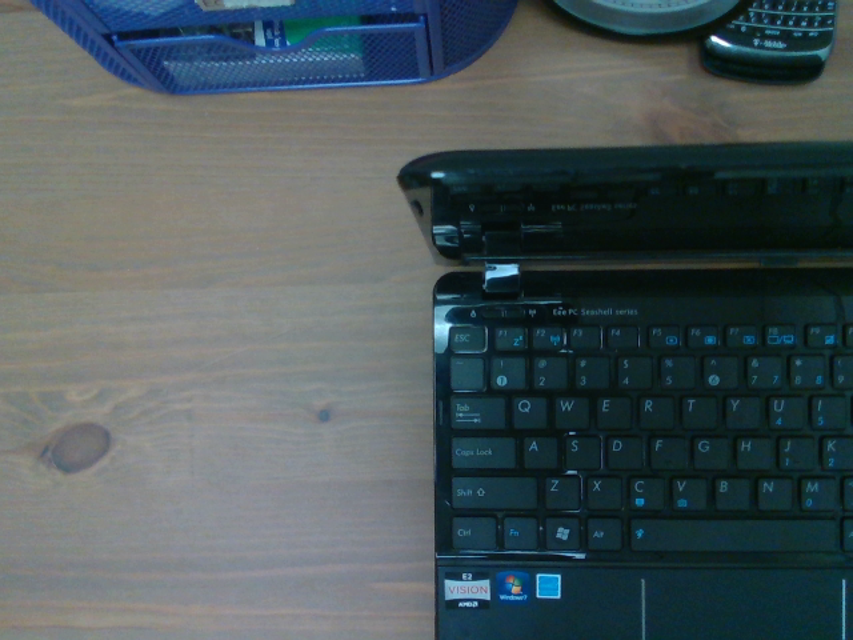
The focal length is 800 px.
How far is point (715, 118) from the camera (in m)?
0.38
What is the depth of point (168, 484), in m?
0.37
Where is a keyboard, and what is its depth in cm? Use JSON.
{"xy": [639, 454], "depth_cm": 31.8}
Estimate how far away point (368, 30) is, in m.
0.34
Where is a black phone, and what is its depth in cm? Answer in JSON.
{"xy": [772, 39], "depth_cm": 37.2}
